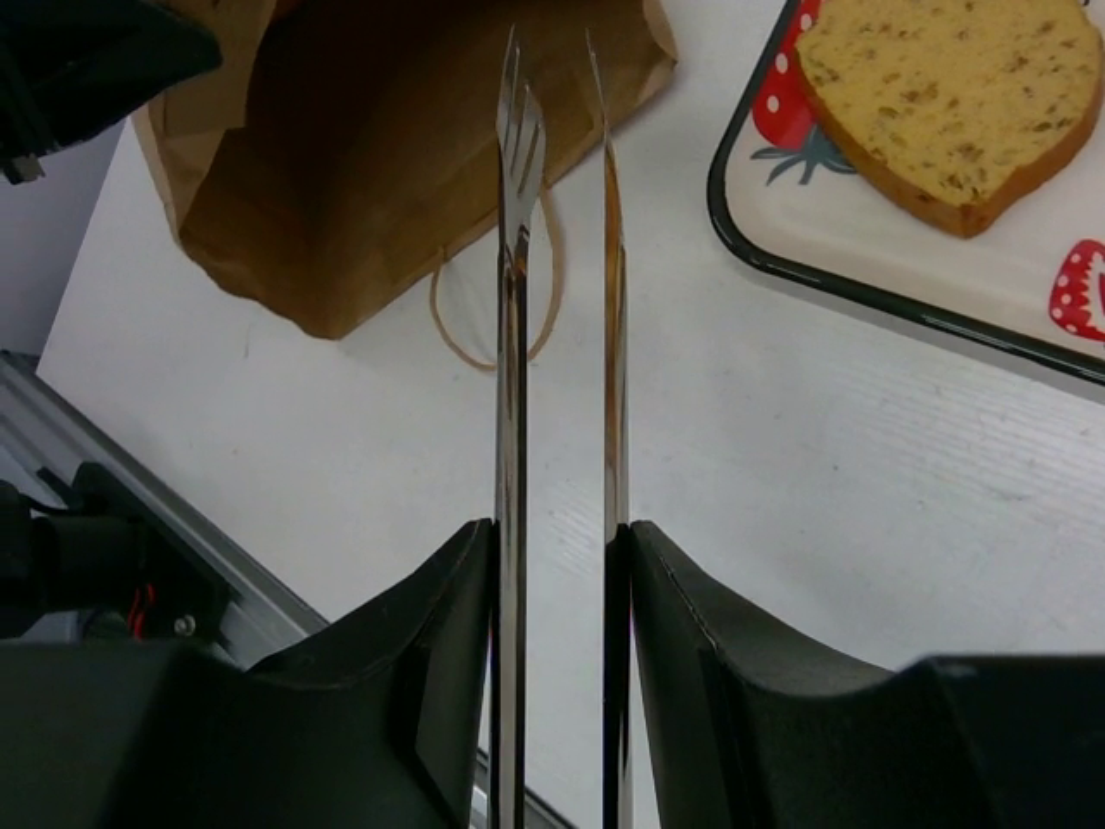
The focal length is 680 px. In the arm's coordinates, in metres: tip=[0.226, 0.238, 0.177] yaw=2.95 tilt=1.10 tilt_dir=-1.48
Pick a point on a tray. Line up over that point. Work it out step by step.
Tray: at (1019, 289)
Spot straight below the gripper: (748, 518)
Gap right in the picture ≈ 0.107 m
Gap up in the picture ≈ 0.085 m
Picture right, in the arm's axes = (cos(yaw), sin(yaw)) = (cos(2.95), sin(2.95)) = (-0.982, 0.190)
Picture up, in the arm's axes = (-sin(yaw), cos(yaw)) = (-0.190, -0.982)
Move = gap right × picture right + gap up × picture up = 0.107 × (-0.982, 0.190) + 0.085 × (-0.190, -0.982) = (-0.121, -0.063) m
Target = tip + move = (0.226, 0.238) + (-0.121, -0.063) = (0.105, 0.175) m
Length of the move = √((-0.121)² + (-0.063)²) = 0.136 m
Lined up before the move (within 0.02 m)? 0.136 ≥ 0.02, so no
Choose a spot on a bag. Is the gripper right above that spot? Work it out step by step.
Bag: at (323, 168)
Spot straight below the gripper: (748, 518)
Gap right in the picture ≈ -0.267 m
Gap up in the picture ≈ 0.229 m
Picture right, in the arm's axes = (cos(yaw), sin(yaw)) = (cos(2.95), sin(2.95)) = (-0.982, 0.190)
Picture up, in the arm's axes = (-sin(yaw), cos(yaw)) = (-0.190, -0.982)
Move = gap right × picture right + gap up × picture up = -0.267 × (-0.982, 0.190) + 0.229 × (-0.190, -0.982) = (0.219, -0.276) m
Target = tip + move = (0.226, 0.238) + (0.219, -0.276) = (0.445, -0.038) m
Length of the move = √(0.219² + (-0.276)²) = 0.352 m
Lined up (within 0.02 m)? 0.352 ≥ 0.02, so no
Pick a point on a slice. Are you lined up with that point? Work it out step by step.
Slice: at (957, 102)
Spot straight below the gripper: (748, 518)
Gap right in the picture ≈ 0.091 m
Gap up in the picture ≈ 0.152 m
Picture right, in the arm's axes = (cos(yaw), sin(yaw)) = (cos(2.95), sin(2.95)) = (-0.982, 0.190)
Picture up, in the arm's axes = (-sin(yaw), cos(yaw)) = (-0.190, -0.982)
Move = gap right × picture right + gap up × picture up = 0.091 × (-0.982, 0.190) + 0.152 × (-0.190, -0.982) = (-0.118, -0.132) m
Target = tip + move = (0.226, 0.238) + (-0.118, -0.132) = (0.108, 0.106) m
Length of the move = √((-0.118)² + (-0.132)²) = 0.177 m
Lined up (within 0.02 m)? 0.177 ≥ 0.02, so no
